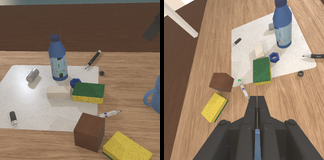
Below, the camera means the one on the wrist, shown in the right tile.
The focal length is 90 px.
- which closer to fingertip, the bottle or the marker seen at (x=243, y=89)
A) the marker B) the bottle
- A
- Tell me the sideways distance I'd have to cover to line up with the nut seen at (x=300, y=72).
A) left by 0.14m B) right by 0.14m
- B
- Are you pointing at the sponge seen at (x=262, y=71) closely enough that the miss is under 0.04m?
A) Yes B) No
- A
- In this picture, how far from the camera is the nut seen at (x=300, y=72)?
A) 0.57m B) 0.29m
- B
